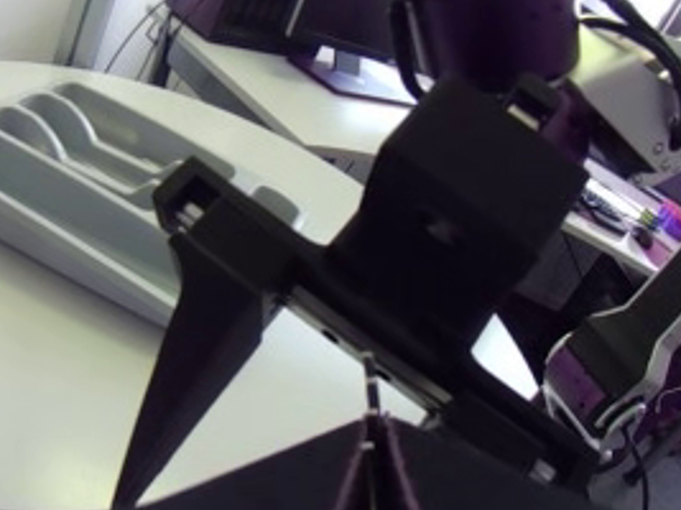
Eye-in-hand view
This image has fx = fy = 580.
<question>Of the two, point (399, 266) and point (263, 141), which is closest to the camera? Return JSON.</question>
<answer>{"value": "point (399, 266)"}</answer>
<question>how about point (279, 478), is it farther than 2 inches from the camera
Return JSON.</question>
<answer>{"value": true}</answer>
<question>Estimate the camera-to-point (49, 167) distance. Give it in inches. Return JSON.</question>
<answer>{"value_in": 19.1}</answer>
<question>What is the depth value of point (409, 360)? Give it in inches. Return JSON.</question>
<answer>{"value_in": 6.2}</answer>
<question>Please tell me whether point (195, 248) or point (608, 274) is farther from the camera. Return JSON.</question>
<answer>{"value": "point (608, 274)"}</answer>
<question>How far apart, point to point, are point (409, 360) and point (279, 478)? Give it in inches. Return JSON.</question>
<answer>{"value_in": 3.7}</answer>
